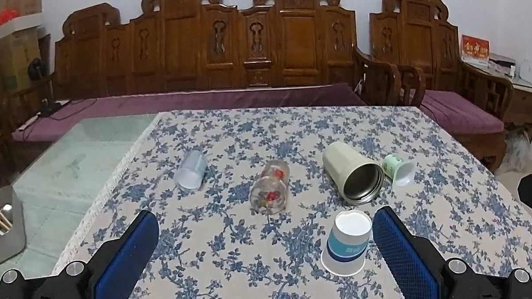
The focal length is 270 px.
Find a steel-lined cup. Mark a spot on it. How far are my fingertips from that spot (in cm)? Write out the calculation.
Where the fingertips would meet: at (265, 205), depth: about 13.1 cm
Steel-lined cup: at (357, 182), depth: about 51.8 cm
Ahead = object depth - fingertip depth = 51.8 - 13.1 = 38.7 cm
Right of the fingertips: about 18.6 cm
Down from the fingertips: about 6.1 cm
Straight-line distance = sqrt(ahead^2 + right^2 + down^2) = sqrt(38.7^2 + 18.6^2 + 6.1^2) = 43.4 cm
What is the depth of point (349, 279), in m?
0.340
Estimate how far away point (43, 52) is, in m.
1.461
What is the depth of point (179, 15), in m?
1.449
